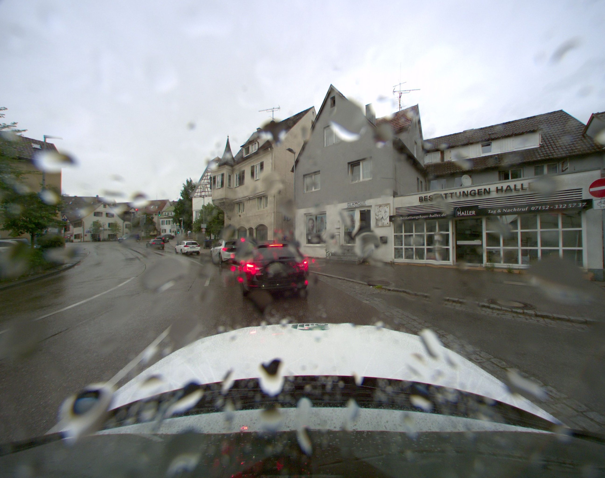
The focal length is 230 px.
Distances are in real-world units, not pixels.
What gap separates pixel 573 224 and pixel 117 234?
290 feet

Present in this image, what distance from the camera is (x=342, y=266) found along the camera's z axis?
41.2ft

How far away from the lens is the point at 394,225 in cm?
1238

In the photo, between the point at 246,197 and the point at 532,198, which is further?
the point at 246,197

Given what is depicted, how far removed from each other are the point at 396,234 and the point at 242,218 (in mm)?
16137

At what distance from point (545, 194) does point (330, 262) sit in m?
9.62

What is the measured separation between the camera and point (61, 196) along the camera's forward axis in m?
12.2

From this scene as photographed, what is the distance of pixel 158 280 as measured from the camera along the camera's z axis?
874 cm

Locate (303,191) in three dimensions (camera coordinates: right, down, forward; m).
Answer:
(-0.23, -3.47, 17.12)

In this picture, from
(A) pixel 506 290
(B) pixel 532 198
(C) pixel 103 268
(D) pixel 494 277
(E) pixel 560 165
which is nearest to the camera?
(A) pixel 506 290

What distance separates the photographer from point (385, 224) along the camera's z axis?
42.0ft

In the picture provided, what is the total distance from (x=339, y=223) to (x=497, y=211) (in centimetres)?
791

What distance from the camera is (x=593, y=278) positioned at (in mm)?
7868

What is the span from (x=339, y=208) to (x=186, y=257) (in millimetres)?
16627

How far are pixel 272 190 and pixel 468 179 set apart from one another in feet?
51.2

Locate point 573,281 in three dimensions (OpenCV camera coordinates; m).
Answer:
(8.59, 1.40, 7.28)

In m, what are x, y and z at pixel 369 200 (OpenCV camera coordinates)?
(3.74, -2.16, 13.43)

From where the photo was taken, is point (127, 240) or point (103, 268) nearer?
point (103, 268)

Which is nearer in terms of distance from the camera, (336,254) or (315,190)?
(336,254)

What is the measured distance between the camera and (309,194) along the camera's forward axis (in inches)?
655

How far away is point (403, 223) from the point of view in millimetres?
11795

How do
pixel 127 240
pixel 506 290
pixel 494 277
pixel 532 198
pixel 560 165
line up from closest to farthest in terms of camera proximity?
pixel 506 290, pixel 494 277, pixel 532 198, pixel 560 165, pixel 127 240

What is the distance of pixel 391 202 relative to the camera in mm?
12574
